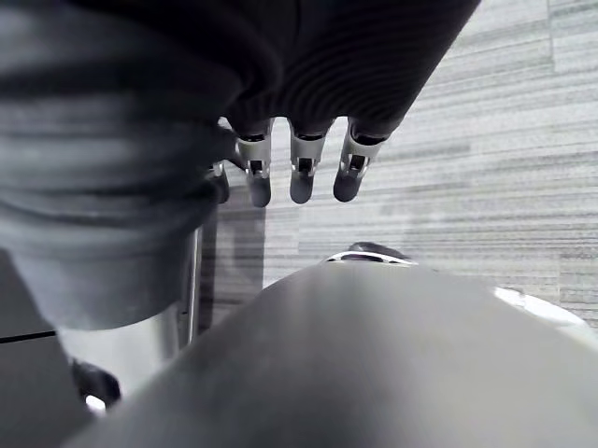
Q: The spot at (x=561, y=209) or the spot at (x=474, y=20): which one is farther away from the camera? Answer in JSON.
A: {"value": "spot at (x=474, y=20)"}
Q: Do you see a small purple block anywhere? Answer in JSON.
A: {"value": false}
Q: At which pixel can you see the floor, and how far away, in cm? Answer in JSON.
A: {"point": [522, 113], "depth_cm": 47.7}
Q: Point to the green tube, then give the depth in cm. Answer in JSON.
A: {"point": null, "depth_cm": null}
